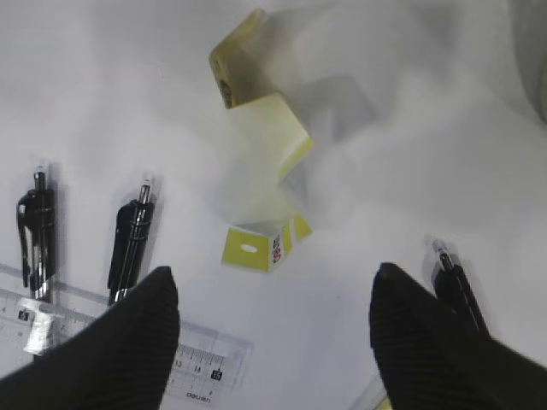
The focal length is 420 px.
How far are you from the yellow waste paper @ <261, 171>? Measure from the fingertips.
9 centimeters

